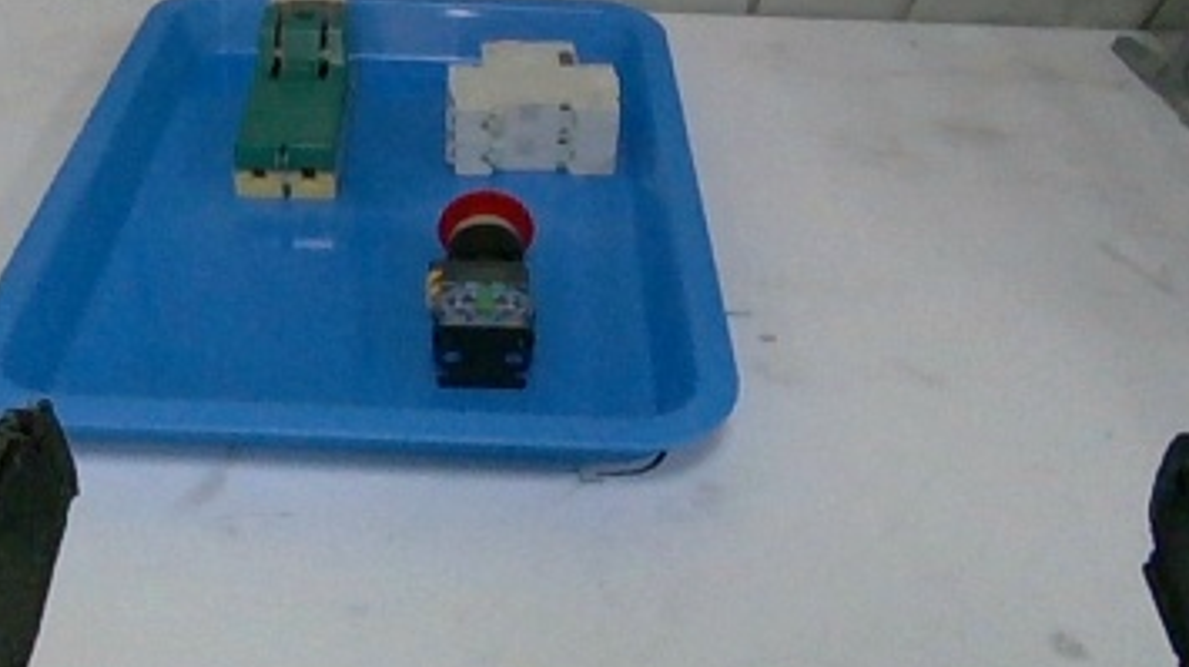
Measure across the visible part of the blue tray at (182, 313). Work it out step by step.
Real span ≈ 26.2 cm
Edge pixels: (46, 204), (709, 239)
Apparent span = √((709 - 46)² + (239 - 204)²) = 664 px
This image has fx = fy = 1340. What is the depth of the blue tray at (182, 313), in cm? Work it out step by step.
Depth = focal length × real span / apparent span = 1340 × 26.2 / 664 = 52.9 cm
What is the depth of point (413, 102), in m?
0.679
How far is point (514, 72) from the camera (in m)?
0.624
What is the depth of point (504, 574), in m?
0.423
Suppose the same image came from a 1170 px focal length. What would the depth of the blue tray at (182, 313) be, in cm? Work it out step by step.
Depth = focal length × real span / apparent span = 1170 × 26.2 / 664 = 46.2 cm
